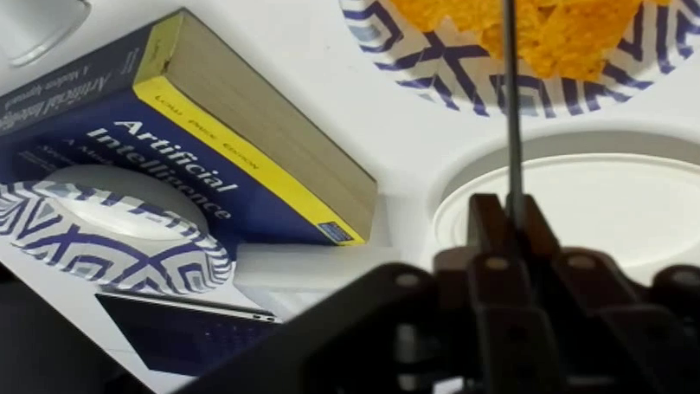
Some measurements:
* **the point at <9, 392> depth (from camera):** 239.2 centimeters
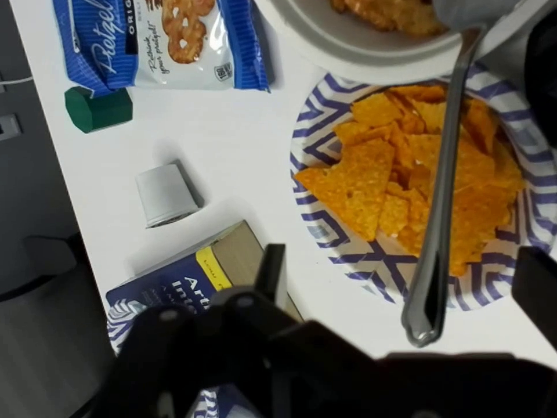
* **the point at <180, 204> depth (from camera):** 37.8 centimeters
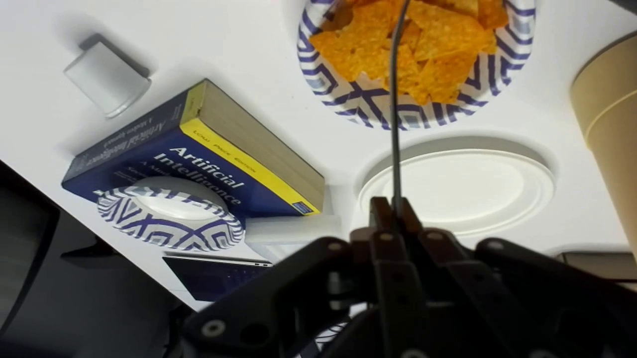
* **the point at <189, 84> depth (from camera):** 32.6 centimeters
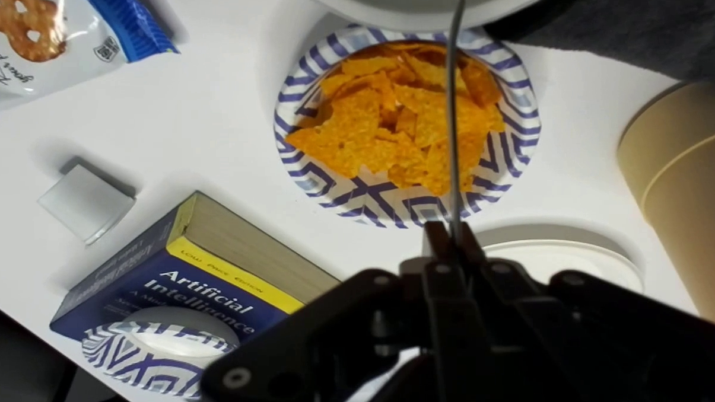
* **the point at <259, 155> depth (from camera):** 30.9 centimeters
